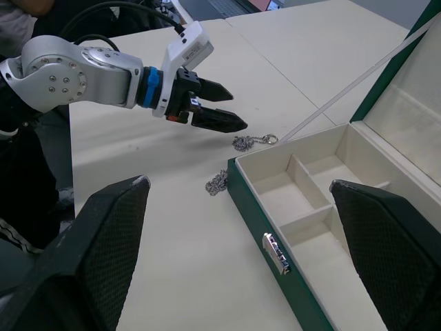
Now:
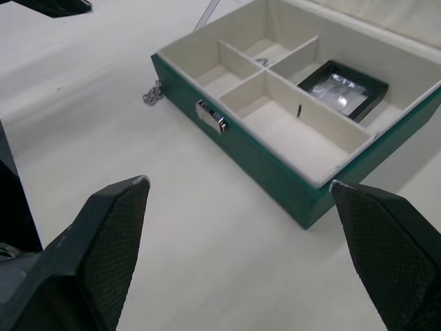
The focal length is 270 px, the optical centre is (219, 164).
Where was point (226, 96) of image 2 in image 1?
[288, 225]
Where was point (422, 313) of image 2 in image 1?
on the gripper
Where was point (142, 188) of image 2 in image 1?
on the gripper
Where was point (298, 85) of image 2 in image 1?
hidden
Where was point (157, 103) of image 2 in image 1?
[218, 194]
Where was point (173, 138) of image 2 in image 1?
[226, 242]
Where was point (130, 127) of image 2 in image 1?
[187, 215]
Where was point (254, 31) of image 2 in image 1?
[326, 150]
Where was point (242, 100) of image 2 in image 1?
[302, 226]
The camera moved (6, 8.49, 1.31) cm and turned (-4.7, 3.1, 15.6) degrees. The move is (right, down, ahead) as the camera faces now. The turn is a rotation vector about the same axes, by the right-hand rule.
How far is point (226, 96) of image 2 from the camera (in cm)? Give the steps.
Match in image 1: (288, 225)
Lens distortion: small
Corrected for the turn = (288, 225) rotated by (4.7, -3.1, -15.6) degrees = (283, 184)
Disparity in y = 184 - 96 = 88 px
Pixels from centre = 184 - 164 = 20 px
Depth = (focal length * move down - pixels from centre * move ahead) / disparity = (270 * 8.49 - 20 * 1.31) / 88 = (2292.3 - 26.2) / 88 = 2266.1 / 88 = 25.8 cm
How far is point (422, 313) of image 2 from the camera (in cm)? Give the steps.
Match in image 1: it moves with the camera, so can't triangulate
Depth by eye ≈ 6.2 cm
